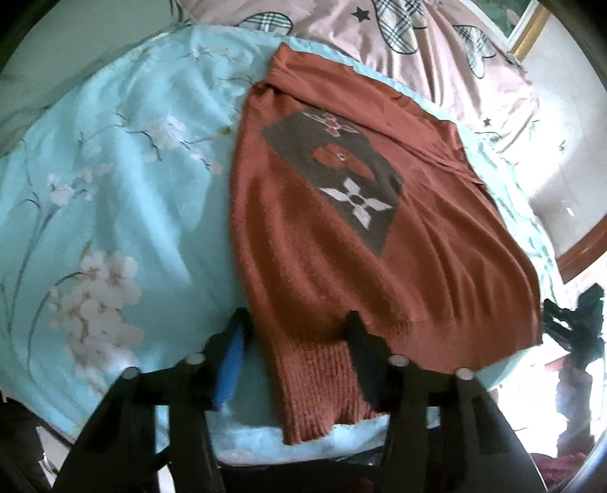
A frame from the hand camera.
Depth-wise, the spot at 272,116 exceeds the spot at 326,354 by 105 millimeters.
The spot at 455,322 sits 176 millimeters from the camera.
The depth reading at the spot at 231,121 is 198 millimeters.
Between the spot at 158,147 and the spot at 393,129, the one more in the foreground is the spot at 158,147.
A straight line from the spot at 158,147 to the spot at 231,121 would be 80 millimeters long.
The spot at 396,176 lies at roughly 251 millimeters from the camera.
